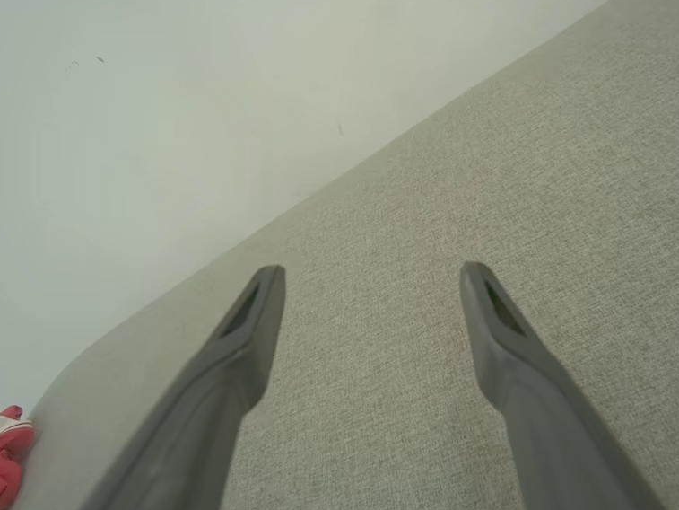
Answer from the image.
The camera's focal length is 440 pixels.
Q1. Based on this photo, what's the distance between point (665,386) and point (460,492)?
A: 3.3 inches B: 5.3 inches
A1. A

Q2. Depth reading at point (439,461)?
A: 6.9 inches B: 13.6 inches
A2. A

Q3. From the camera's point of view, is point (460,492) or point (665,386) farther away?
A: point (460,492) B: point (665,386)
A3. A

Q4. Can you tell how far point (663,325) is from the camera?
A: 5.9 inches B: 2.0 inches C: 3.4 inches D: 10.2 inches
A4. A

Q5. Of point (199,406) and point (87,255), which one is farther from the camera?
A: point (199,406) B: point (87,255)
A5. B

Q6. How long would a straight line from point (663,325) to point (334,222) be?
A: 10.5 inches B: 4.8 inches C: 2.2 inches D: 23.0 inches
A6. A

